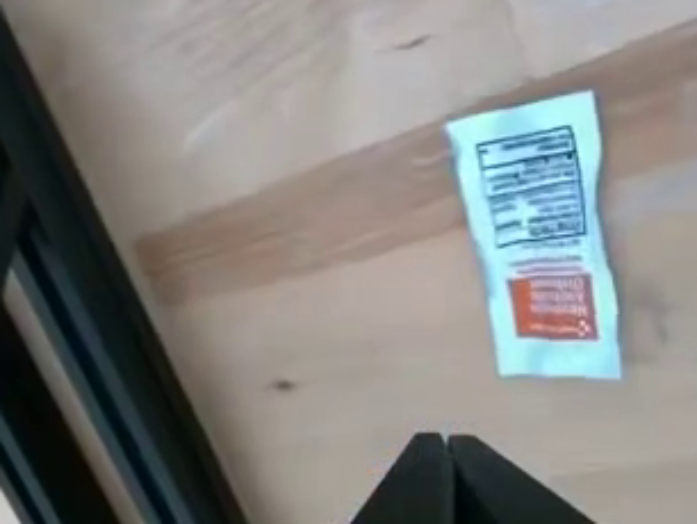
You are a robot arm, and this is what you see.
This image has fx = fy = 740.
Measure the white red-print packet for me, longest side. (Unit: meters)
0.064 m
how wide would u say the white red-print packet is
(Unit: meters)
0.028 m
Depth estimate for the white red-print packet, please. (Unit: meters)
0.160 m
